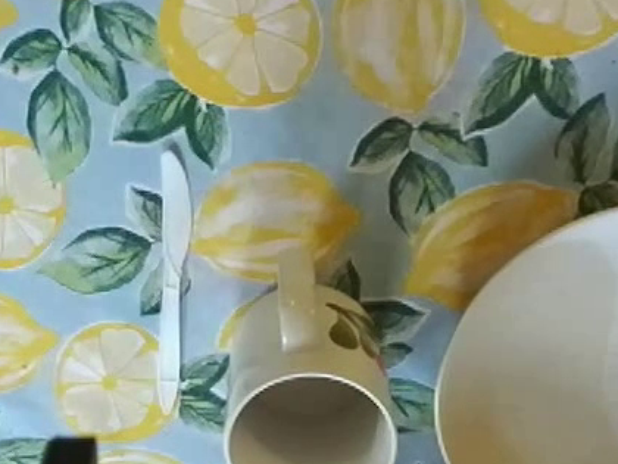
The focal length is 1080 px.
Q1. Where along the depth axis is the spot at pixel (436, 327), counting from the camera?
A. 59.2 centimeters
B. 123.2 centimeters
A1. A

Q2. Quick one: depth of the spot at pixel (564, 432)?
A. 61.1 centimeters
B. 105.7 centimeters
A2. A

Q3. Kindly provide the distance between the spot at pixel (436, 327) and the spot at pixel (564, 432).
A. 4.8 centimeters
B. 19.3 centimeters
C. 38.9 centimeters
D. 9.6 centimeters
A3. D

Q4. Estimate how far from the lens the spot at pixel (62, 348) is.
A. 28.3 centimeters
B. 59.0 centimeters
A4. B

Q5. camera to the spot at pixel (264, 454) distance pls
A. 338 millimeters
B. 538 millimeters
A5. B

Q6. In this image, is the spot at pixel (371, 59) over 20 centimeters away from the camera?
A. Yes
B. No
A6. A

